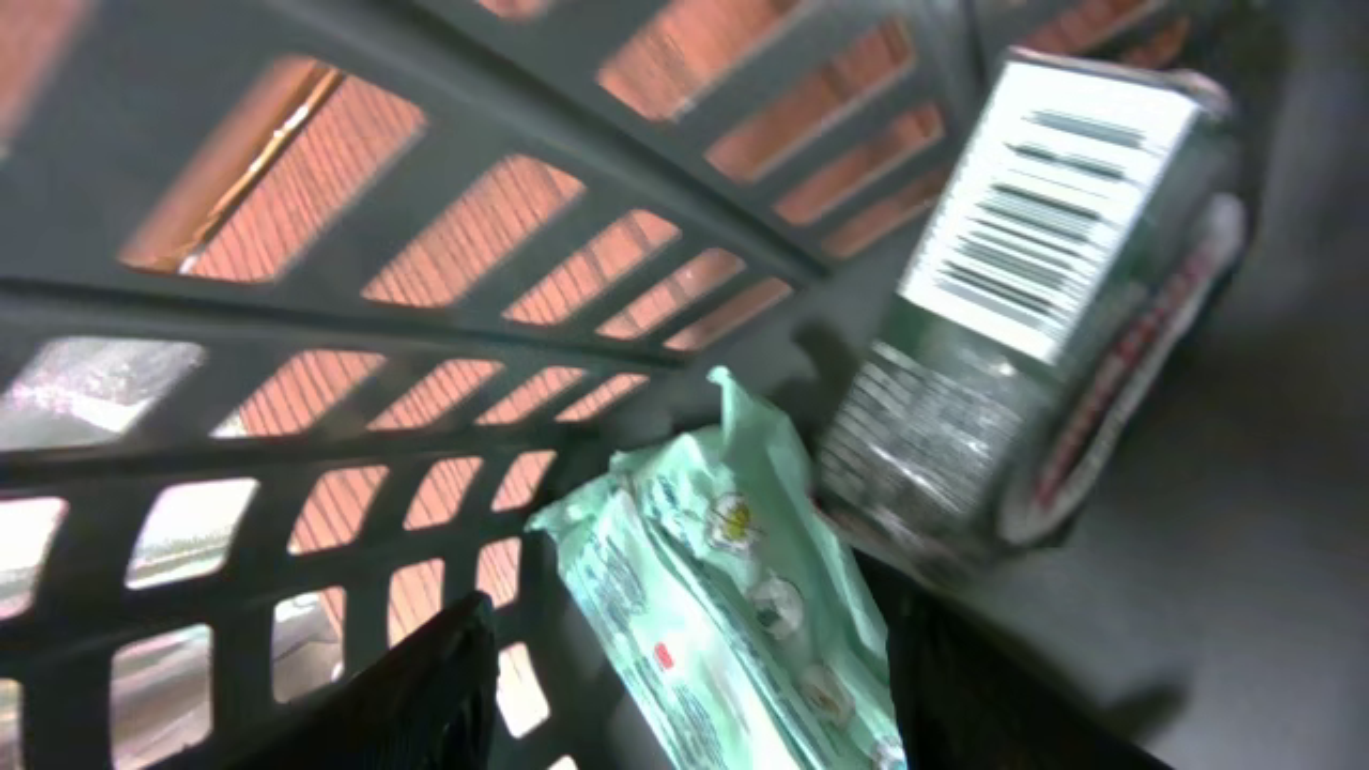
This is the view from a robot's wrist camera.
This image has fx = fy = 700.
In reality, the barcode is 2.0 cm wide.
In this image, the depth of the barcode is roughly 7.9 cm.
The longest visible dimension of the barcode is 3.1 cm.
